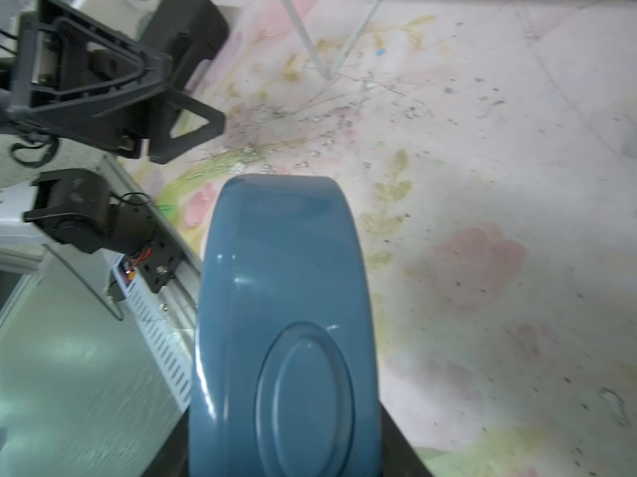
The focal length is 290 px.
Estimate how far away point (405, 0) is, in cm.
33.7
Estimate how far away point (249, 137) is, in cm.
41.0
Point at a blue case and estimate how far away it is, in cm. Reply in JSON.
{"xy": [286, 408], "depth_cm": 5.9}
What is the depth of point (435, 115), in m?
0.279
